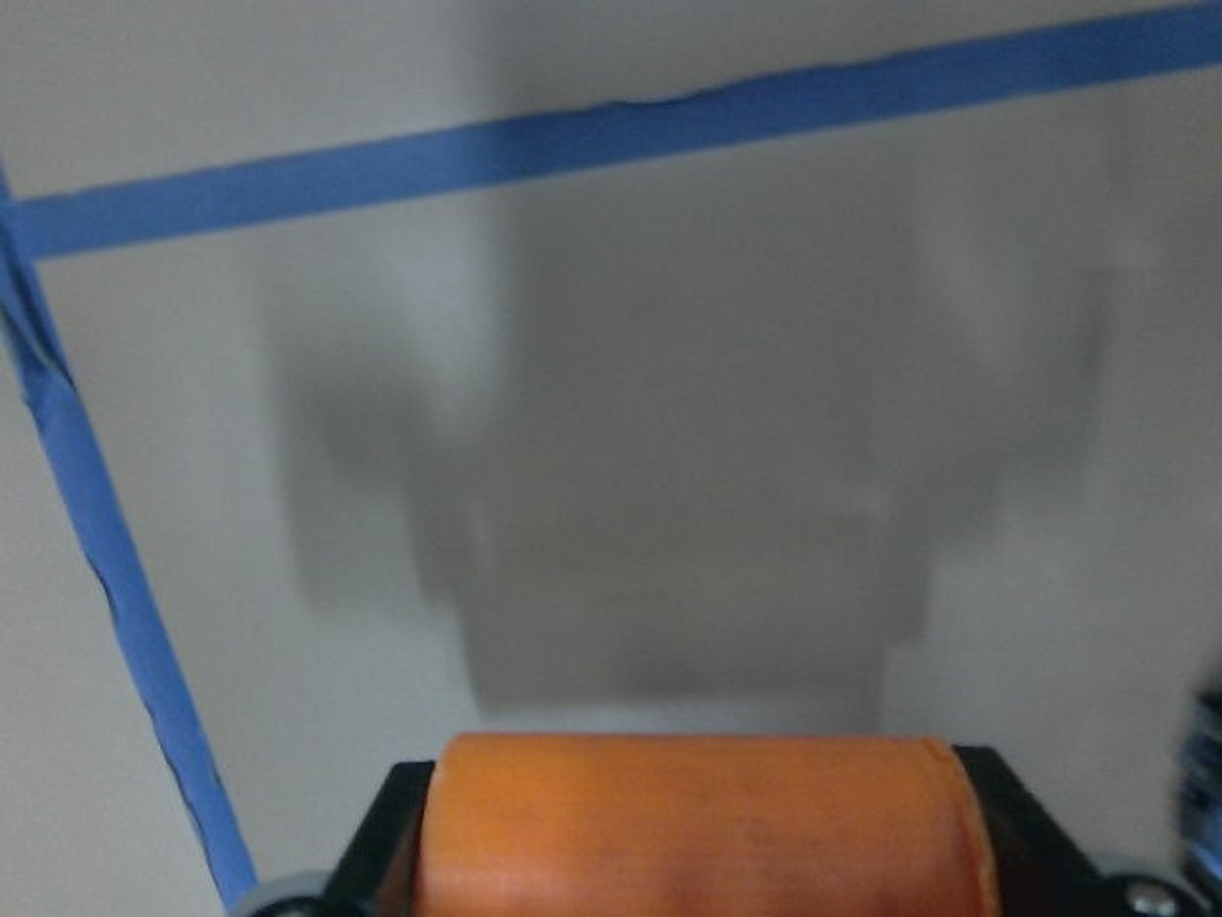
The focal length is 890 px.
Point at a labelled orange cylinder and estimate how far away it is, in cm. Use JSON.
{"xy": [545, 826], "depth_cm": 12.1}
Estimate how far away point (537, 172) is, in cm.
14.7
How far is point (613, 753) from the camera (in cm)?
13.1
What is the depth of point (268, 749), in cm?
18.4
